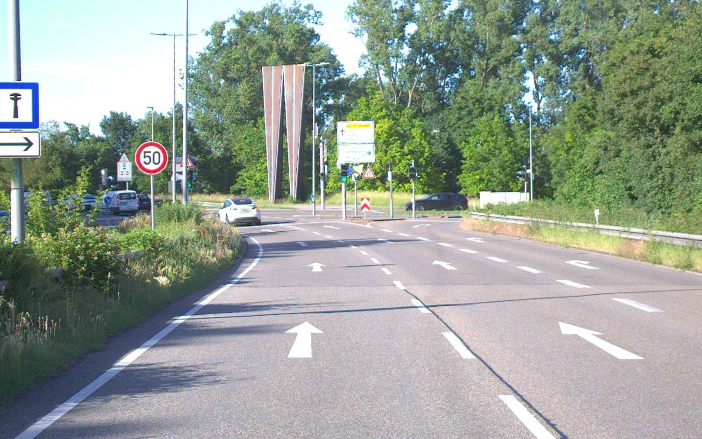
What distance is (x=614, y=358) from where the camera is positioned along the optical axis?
1569 cm

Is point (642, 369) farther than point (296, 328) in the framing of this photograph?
No

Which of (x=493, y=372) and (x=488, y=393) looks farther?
(x=493, y=372)

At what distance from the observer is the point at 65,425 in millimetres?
10767

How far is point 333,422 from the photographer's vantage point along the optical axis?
1092 cm

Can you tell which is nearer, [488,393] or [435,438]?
[435,438]

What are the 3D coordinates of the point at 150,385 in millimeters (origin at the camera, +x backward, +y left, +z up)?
(-13106, 1734, -1426)

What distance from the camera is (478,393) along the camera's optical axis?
1272 centimetres

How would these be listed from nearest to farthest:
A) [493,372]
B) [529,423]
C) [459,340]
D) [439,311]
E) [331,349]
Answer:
[529,423], [493,372], [331,349], [459,340], [439,311]

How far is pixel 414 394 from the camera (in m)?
12.6

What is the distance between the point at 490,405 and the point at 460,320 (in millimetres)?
8587

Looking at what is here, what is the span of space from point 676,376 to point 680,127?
4095 centimetres

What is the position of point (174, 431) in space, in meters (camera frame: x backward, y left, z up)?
(-10.52, 1.22, -1.46)

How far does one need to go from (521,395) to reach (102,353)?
198 inches

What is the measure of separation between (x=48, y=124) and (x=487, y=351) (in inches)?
250

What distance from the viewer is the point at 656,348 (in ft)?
55.1

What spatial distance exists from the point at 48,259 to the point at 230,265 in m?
19.2

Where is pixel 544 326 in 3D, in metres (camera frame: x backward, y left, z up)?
(-19.65, -2.50, -1.37)

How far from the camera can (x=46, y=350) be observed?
13.8 metres

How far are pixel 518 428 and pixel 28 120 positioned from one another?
10.2 m

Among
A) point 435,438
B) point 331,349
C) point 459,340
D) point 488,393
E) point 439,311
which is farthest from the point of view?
point 439,311

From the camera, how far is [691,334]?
1872 cm

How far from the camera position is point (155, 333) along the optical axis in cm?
1841
